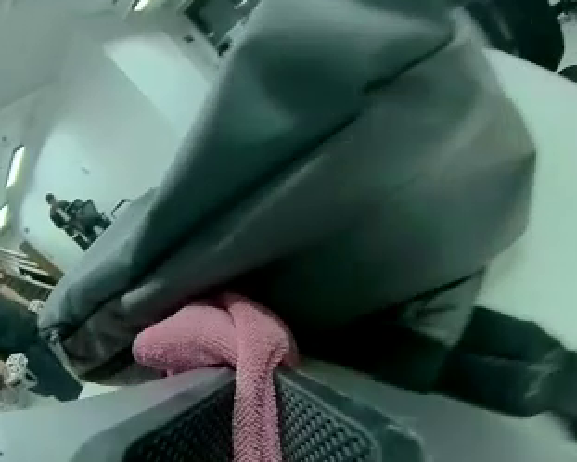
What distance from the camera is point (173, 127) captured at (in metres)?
3.154

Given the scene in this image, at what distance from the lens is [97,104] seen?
9.930 feet

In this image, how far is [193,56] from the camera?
4064 millimetres

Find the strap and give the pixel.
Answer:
(561, 379)

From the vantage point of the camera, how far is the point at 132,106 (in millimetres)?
3014

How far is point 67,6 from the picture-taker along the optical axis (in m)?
2.023

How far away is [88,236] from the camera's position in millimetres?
3903

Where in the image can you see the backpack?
(338, 108)

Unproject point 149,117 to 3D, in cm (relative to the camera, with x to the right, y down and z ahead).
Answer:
(-171.4, -142.4, 310.0)

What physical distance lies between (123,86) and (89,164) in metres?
1.540

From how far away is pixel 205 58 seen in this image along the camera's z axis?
4.305 metres

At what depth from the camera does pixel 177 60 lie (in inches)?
144.10

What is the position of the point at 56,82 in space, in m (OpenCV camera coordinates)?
(-3.152, -2.076, 2.842)

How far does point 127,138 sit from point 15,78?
161.7cm
